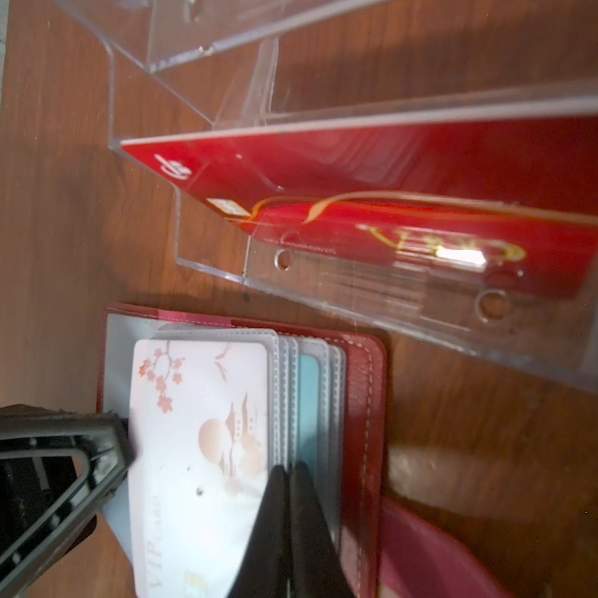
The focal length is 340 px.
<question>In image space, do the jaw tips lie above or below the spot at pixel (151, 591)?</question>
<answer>Above</answer>
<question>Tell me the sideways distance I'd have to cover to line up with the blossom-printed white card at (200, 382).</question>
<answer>Left: 27 millimetres</answer>
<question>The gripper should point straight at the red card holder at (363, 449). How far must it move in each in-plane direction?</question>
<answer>Right: 22 millimetres / up: 8 millimetres</answer>
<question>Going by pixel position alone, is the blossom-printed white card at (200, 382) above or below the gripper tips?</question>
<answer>Above</answer>
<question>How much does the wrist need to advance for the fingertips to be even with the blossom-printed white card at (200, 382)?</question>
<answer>23 millimetres</answer>
